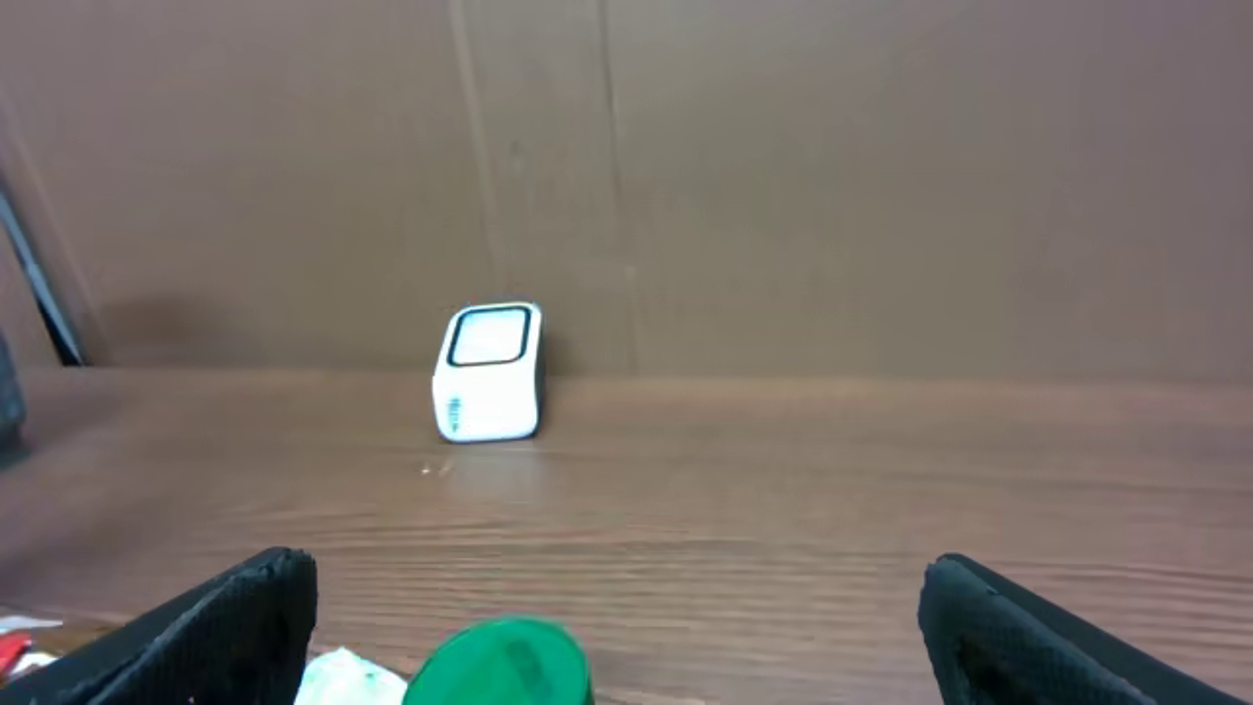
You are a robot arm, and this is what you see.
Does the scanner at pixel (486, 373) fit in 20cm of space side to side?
yes
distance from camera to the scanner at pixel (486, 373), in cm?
54.6cm
